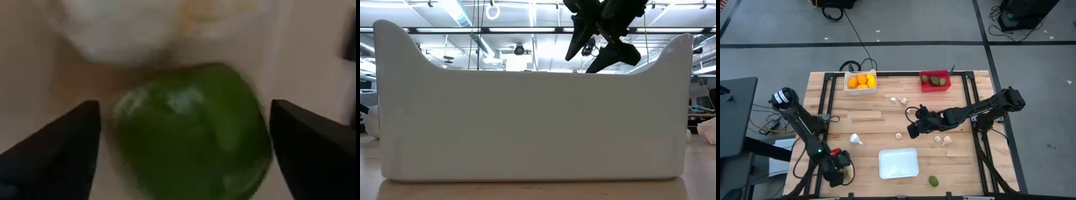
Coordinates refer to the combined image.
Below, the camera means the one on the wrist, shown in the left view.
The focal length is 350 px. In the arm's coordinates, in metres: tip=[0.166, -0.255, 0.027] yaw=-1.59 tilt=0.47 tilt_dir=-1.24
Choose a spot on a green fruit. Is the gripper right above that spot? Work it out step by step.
Green fruit: at (192, 136)
Going straight down, the gripper lands at: (188, 114)
Offset right in the image: about -0.008 m
Offset up in the image: about 0.001 m
Image right, in the arm's axes = (cos(yaw), sin(yaw)) = (cos(-1.59), sin(-1.59)) = (-0.019, -1.000)
Image up, in the arm's axes = (-sin(yaw), cos(yaw)) = (1.000, -0.019)
Move = offset right * image right + offset up * image up = -0.008 * (-0.019, -1.000) + 0.001 * (1.000, -0.019) = (0.001, 0.008) m
Goal = tip + move = (0.166, -0.255) + (0.001, 0.008) = (0.167, -0.247) m
Length of the move = sqrt(0.001^2 + 0.008^2) = 0.008 m
Lined up (within 0.02 m)? 0.008 < 0.02, so yes
